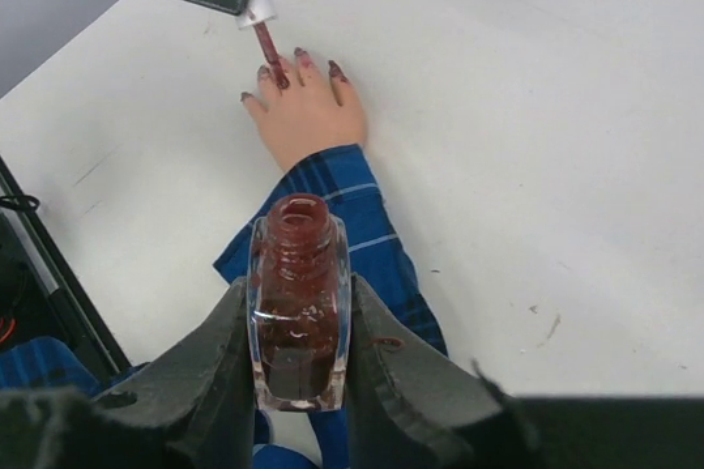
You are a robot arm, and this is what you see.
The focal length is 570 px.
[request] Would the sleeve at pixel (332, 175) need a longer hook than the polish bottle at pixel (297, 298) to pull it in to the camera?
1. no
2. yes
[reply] 2.
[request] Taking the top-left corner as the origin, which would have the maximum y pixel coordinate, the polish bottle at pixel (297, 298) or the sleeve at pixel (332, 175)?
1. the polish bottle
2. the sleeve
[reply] 1.
